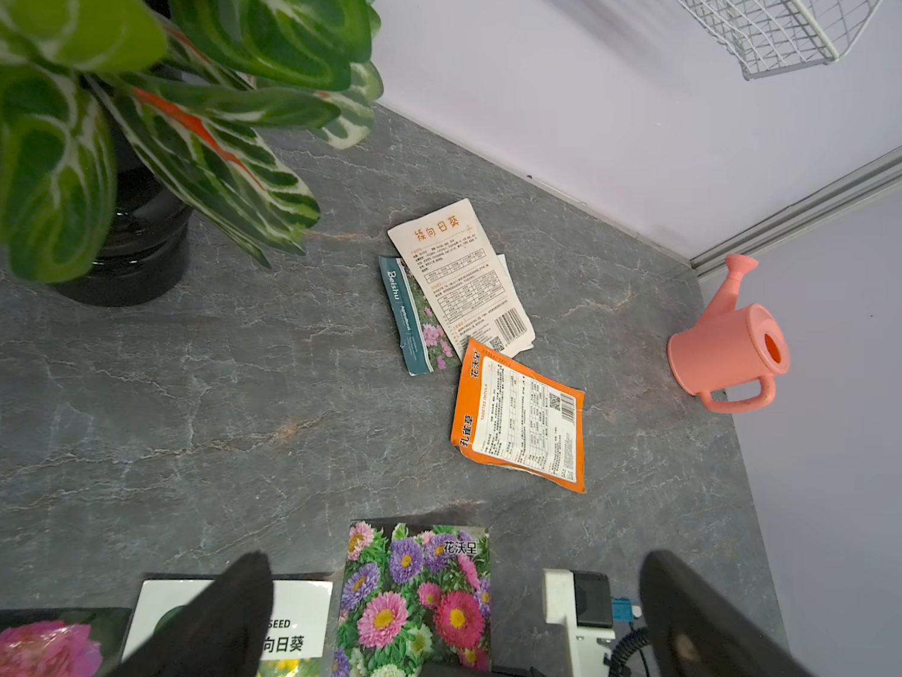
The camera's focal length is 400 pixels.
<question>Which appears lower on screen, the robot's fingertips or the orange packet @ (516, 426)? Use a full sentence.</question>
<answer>In the image, the robot's fingertips appear lower than the orange packet @ (516, 426).</answer>
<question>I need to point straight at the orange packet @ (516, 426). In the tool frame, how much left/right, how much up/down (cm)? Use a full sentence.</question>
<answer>The in-plane displacement from the gripper axis to the orange packet @ (516, 426) amounts to 7.2 centimeters to the right and 16.9 centimeters down.</answer>
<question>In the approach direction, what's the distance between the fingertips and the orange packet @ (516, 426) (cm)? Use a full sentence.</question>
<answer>Ignoring sideways offset, the orange packet @ (516, 426) is ahead of the fingertips along the approach axis by 27.7 centimeters.</answer>
